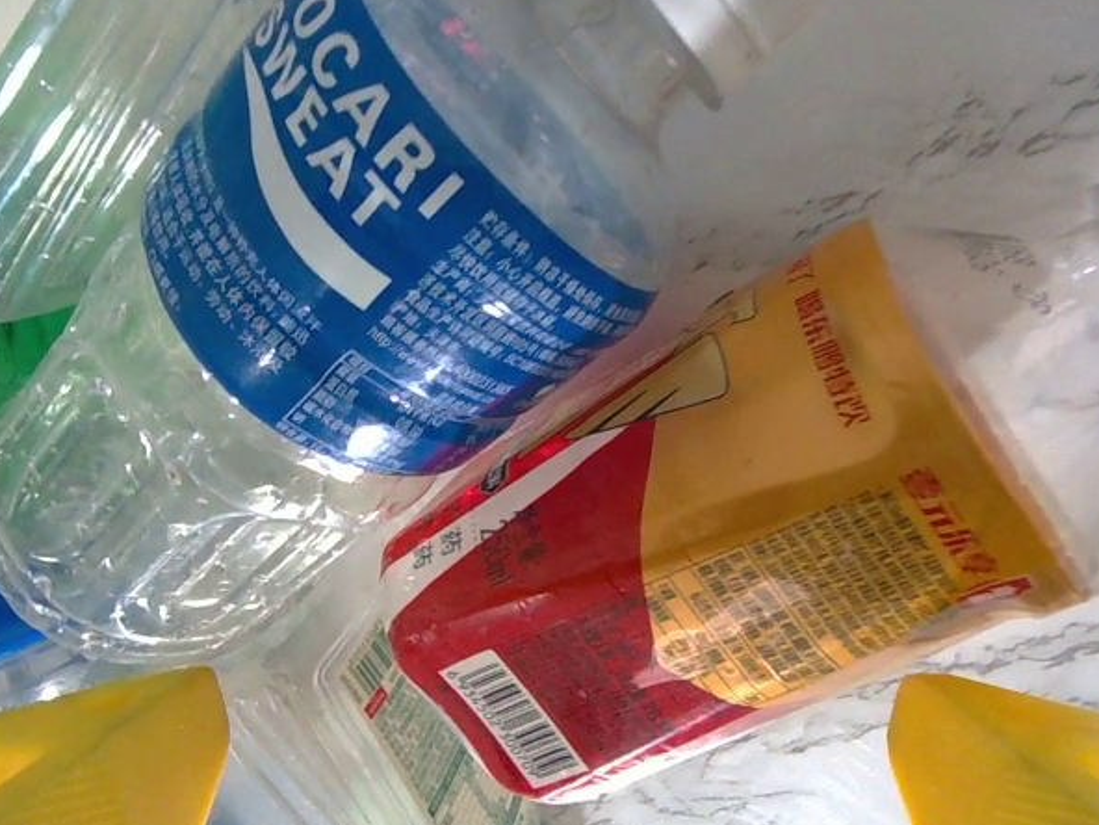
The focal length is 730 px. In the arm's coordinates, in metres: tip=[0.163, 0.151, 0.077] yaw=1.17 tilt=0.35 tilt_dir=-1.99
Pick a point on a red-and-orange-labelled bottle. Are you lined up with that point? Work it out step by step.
Red-and-orange-labelled bottle: at (704, 571)
Going straight down, the gripper lands at: (584, 658)
Gap right in the image ≈ 0.014 m
Gap up in the image ≈ 0.018 m
Image right, in the arm's axes = (cos(yaw), sin(yaw)) = (cos(1.17), sin(1.17)) = (0.390, 0.921)
Image up, in the arm's axes = (-sin(yaw), cos(yaw)) = (-0.921, 0.390)
Move = gap right · image right + gap up · image up = 0.014 · (0.390, 0.921) + 0.018 · (-0.921, 0.390) = (-0.011, 0.020) m
New position = tip + move = (0.163, 0.151) + (-0.011, 0.020) = (0.152, 0.171) m
Distance to move = √((-0.011)² + 0.020²) = 0.023 m
Lined up (within 0.02 m)? 0.023 ≥ 0.02, so no
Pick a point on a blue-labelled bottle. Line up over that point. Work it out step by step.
Blue-labelled bottle: at (372, 220)
Going straight down, the gripper lands at: (584, 658)
Gap right in the image ≈ -0.024 m
Gap up in the image ≈ 0.059 m
Image right, in the arm's axes = (cos(yaw), sin(yaw)) = (cos(1.17), sin(1.17)) = (0.390, 0.921)
Image up, in the arm's axes = (-sin(yaw), cos(yaw)) = (-0.921, 0.390)
Move = gap right · image right + gap up · image up = -0.024 · (0.390, 0.921) + 0.059 · (-0.921, 0.390) = (-0.064, 0.001) m
New position = tip + move = (0.163, 0.151) + (-0.064, 0.001) = (0.099, 0.152) m
Distance to move = √((-0.064)² + 0.001²) = 0.064 m
Lined up before moving (within 0.02 m)? 0.064 ≥ 0.02, so no
